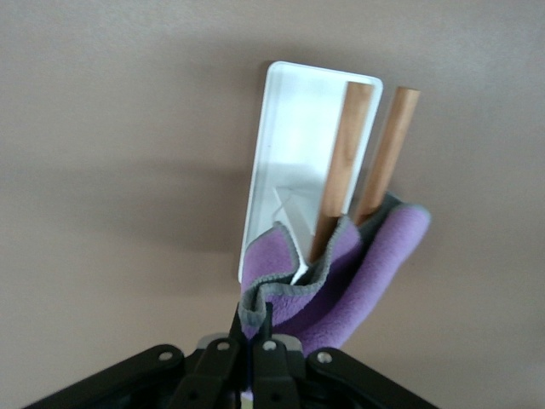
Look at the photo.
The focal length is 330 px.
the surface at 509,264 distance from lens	435 millimetres
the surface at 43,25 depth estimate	251 millimetres
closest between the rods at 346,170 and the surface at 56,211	The rods at 346,170
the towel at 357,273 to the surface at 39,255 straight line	321 millimetres
